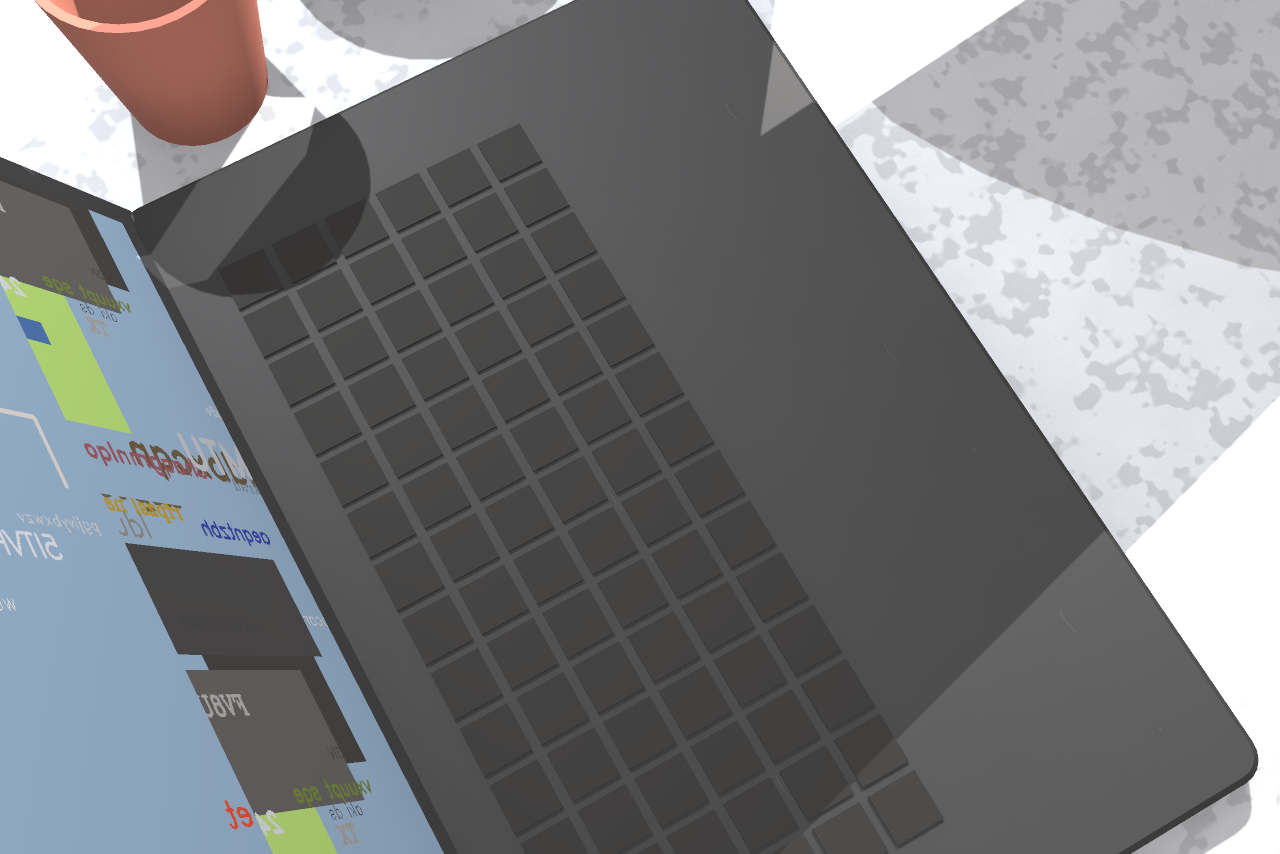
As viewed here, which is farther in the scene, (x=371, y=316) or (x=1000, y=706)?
(x=371, y=316)

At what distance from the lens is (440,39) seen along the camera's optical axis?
1.954ft

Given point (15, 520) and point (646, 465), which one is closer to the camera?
point (15, 520)

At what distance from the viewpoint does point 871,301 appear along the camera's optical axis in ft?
1.801

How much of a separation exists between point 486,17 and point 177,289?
14.7 centimetres

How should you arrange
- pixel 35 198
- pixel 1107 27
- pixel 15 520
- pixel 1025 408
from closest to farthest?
pixel 15 520, pixel 35 198, pixel 1025 408, pixel 1107 27

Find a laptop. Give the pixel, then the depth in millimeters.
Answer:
[553, 497], 525 millimeters

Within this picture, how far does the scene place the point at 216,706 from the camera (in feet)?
1.389

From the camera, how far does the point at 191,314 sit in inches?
21.52

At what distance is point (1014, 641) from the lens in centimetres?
51.1

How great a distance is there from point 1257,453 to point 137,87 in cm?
37.6

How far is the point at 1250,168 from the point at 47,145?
1.352 feet

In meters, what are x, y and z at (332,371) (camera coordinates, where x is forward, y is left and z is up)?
(0.540, 0.098, 0.018)

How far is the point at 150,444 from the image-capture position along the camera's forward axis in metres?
0.475

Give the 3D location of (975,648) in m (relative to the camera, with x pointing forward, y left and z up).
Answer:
(0.511, -0.101, -0.067)

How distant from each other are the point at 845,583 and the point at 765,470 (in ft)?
0.142

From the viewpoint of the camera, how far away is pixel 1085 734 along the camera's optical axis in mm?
502

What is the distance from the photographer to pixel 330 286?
0.549m
